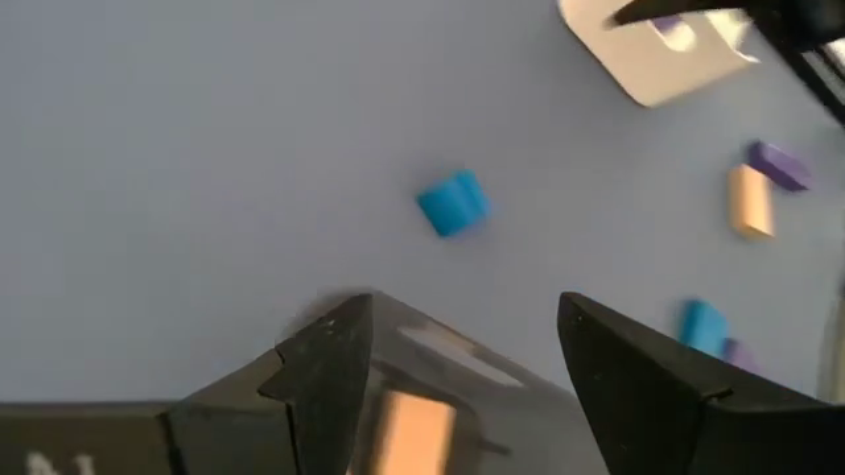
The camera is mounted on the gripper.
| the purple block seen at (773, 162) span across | 1.2 inches |
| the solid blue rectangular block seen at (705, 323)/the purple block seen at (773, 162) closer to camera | the solid blue rectangular block |
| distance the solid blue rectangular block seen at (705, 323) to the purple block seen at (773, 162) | 8.2 inches |
